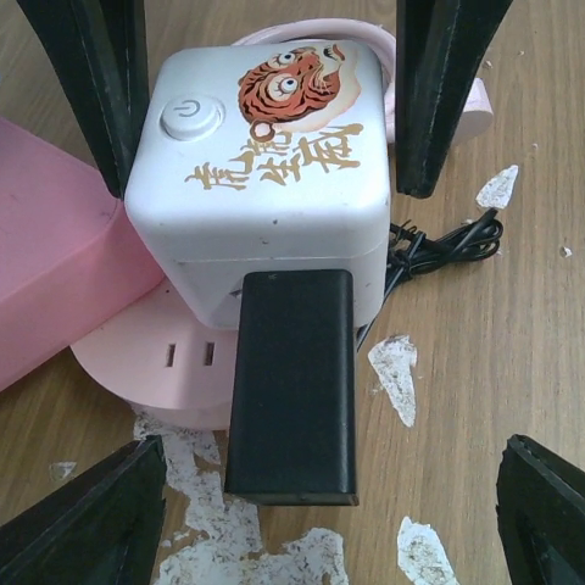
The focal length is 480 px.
Which of the round pink disc near (133, 365) or the white tiger-print cube near (262, 135) would a ball rolled straight from the camera at constant speed hit first, if aimed at each in turn?
the white tiger-print cube
If the image were mirrored left-to-right, which side would the round pink disc near (133, 365) be on relative to the white tiger-print cube near (262, 135), left or right?
right
If the items were numbered upward starting from the bottom of the picture, which of the black plug near (295, 389) or the white tiger-print cube near (262, 135) gets the smaller number?
the black plug
After turning the printed photo 180 degrees, which side of the round pink disc near (133, 365) is the white tiger-print cube near (262, 135) on, left or right?
left
